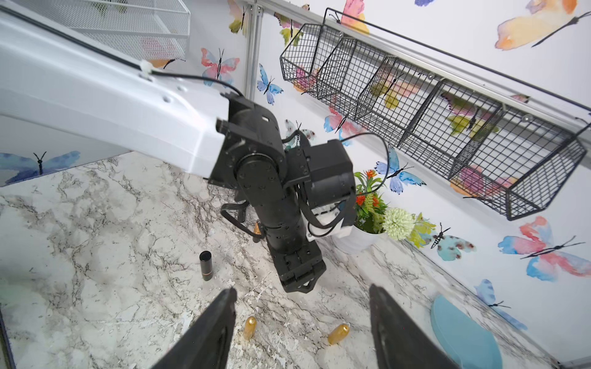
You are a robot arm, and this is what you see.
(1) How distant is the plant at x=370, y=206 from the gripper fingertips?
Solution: 0.375 m.
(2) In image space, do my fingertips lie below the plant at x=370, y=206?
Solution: Yes.
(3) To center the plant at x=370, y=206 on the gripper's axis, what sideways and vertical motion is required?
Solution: Right 0.152 m, then down 0.148 m.
